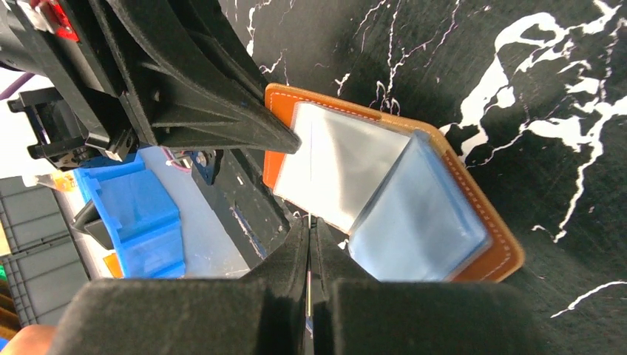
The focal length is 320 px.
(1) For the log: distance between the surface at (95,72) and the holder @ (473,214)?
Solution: 16.2 cm.
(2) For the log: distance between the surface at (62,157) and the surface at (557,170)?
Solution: 38.6 cm.
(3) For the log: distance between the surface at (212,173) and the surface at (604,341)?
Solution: 35.7 cm.
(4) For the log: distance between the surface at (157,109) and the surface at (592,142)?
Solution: 18.6 cm.
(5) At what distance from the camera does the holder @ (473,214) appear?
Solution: 13.8 cm.
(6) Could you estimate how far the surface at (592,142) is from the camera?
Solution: 11.6 cm.
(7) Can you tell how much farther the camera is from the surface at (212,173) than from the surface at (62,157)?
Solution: 7.6 cm.
